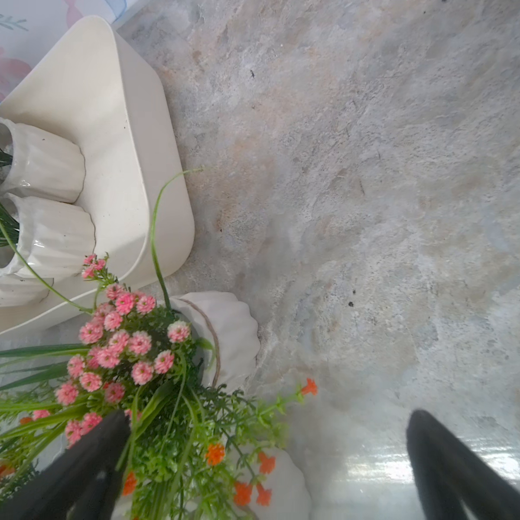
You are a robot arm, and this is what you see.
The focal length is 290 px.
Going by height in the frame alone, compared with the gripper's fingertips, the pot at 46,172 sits higher.
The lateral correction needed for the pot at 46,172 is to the left.
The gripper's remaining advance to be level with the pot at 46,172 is 300 mm.
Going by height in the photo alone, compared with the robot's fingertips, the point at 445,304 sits higher.
